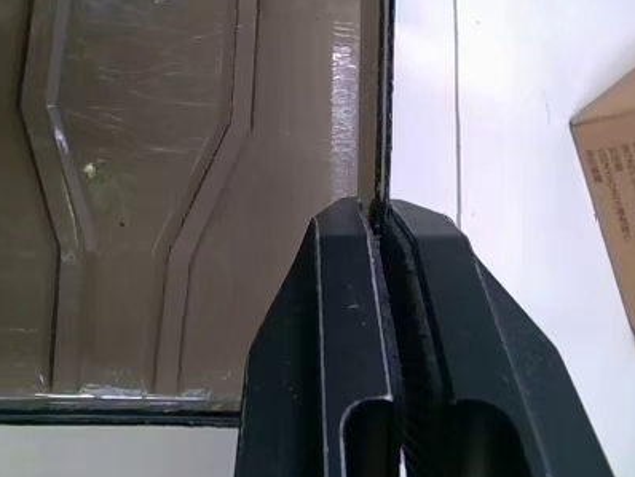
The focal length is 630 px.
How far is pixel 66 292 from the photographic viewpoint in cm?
10.9

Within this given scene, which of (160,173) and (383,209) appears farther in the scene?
(160,173)

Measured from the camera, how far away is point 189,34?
12.0 centimetres

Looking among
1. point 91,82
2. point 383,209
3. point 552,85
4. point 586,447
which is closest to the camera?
point 586,447

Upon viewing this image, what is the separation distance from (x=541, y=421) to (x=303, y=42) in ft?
0.30

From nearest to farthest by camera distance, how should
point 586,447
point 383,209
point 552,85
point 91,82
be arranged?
point 586,447, point 383,209, point 91,82, point 552,85

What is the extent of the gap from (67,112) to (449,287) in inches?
3.06

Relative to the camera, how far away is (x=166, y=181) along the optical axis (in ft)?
0.38

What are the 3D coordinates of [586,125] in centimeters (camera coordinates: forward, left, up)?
(27.5, -11.6, 4.9)

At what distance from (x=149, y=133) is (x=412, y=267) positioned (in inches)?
2.57

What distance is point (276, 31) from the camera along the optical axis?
0.412 feet

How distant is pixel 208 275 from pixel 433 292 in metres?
0.06

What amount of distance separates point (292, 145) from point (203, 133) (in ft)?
0.06

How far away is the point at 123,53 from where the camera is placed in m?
0.12

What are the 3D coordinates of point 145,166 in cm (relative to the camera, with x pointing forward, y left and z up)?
(11.5, 3.2, 1.3)

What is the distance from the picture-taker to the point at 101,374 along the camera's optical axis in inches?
4.36

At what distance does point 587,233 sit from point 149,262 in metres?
0.24

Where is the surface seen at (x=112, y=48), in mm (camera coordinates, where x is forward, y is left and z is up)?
(114, 39, 36)

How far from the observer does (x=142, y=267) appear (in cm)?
11.4

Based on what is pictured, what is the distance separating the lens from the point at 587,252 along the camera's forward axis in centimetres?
29.7

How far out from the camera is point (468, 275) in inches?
2.82

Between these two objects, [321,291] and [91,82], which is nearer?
[321,291]

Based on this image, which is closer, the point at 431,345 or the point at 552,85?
the point at 431,345
